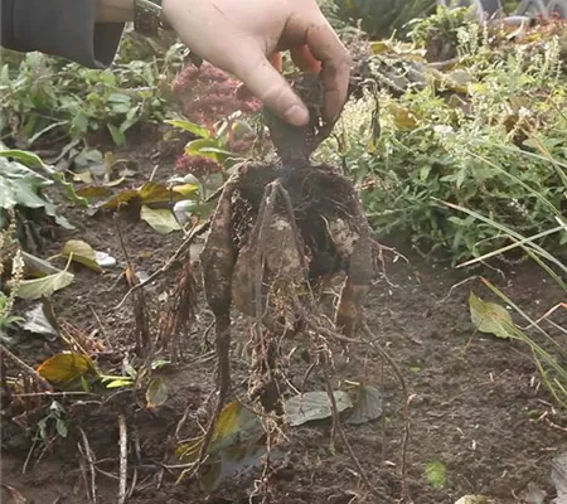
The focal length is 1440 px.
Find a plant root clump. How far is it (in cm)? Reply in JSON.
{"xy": [286, 248], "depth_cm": 118.9}
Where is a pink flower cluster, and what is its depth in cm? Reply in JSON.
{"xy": [211, 95], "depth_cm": 173.8}
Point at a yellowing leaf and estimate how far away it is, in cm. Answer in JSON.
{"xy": [226, 432], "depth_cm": 134.8}
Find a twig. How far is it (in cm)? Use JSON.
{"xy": [136, 301], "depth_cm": 140.0}
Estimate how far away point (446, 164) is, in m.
1.727
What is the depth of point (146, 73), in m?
2.303
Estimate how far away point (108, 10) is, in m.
1.309
